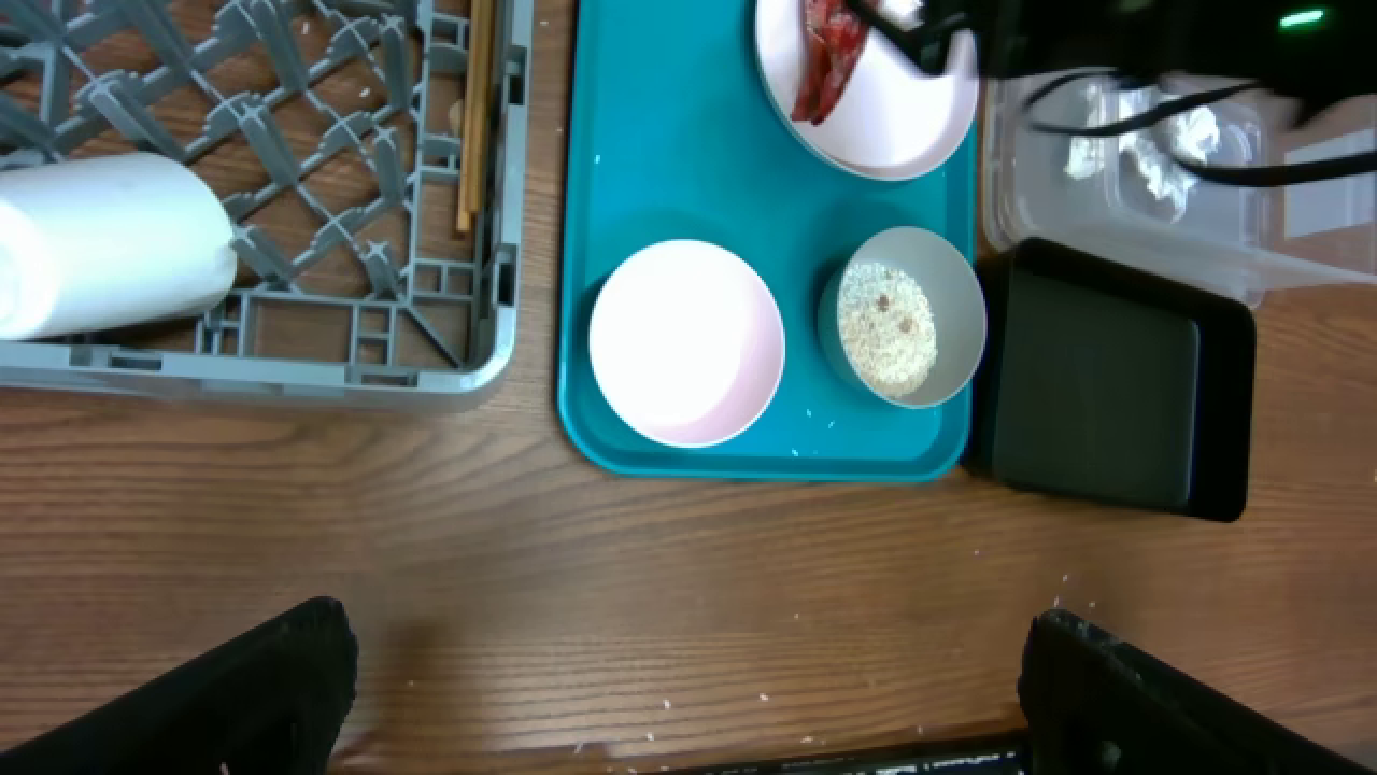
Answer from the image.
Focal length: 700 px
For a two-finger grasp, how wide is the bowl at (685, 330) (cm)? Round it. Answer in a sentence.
The span of the bowl at (685, 330) from edge to edge is 12 cm.

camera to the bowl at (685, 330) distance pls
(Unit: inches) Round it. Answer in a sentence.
The depth of the bowl at (685, 330) is 17 in.

